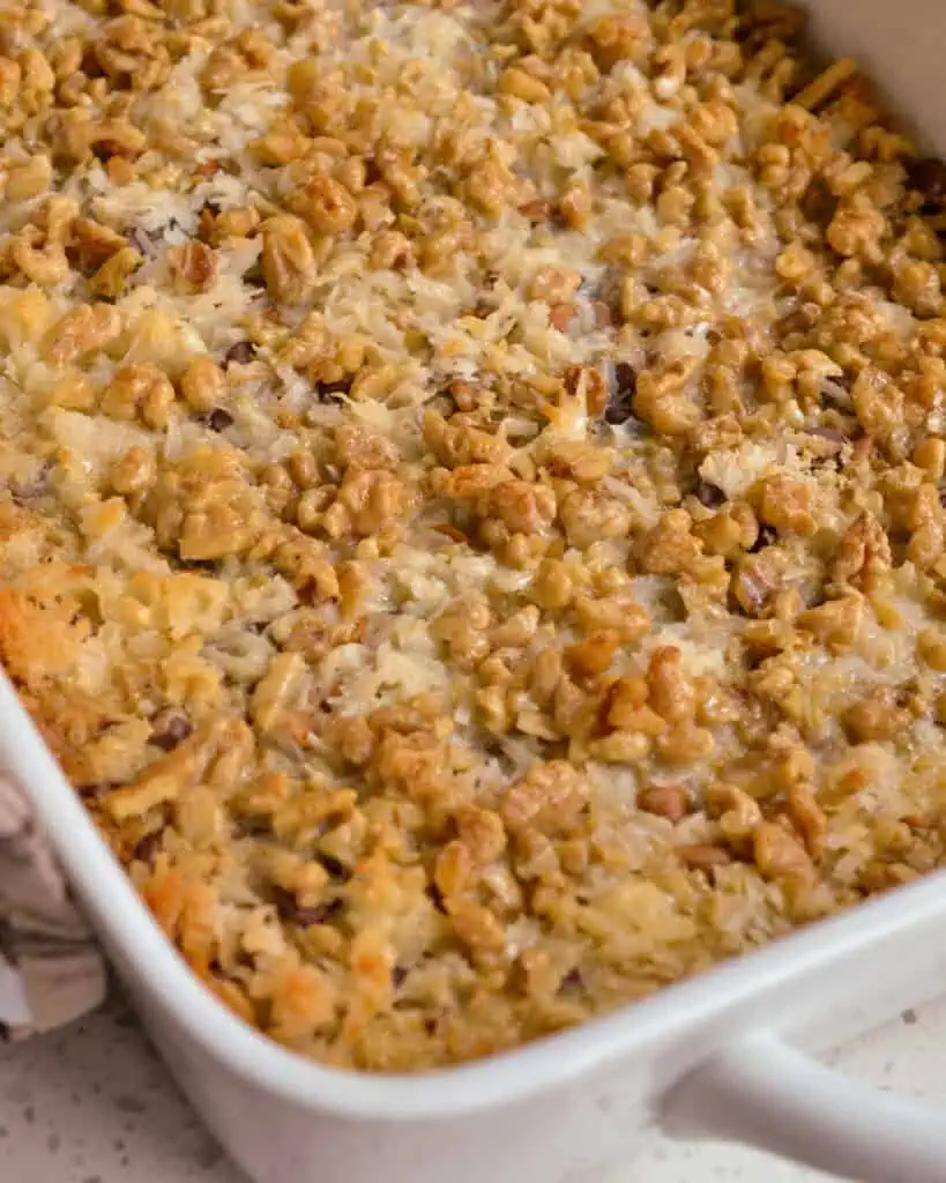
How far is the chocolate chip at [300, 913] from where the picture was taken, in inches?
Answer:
It's roughly 17.0 in from the lens.
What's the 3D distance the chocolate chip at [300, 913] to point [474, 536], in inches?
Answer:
About 3.8 in apart.
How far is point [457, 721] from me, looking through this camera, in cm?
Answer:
Roughly 46.5 cm from the viewpoint.
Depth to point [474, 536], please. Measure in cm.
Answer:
That's 49.8 cm.
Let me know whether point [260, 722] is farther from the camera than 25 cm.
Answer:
Yes.
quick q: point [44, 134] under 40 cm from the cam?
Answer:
No.
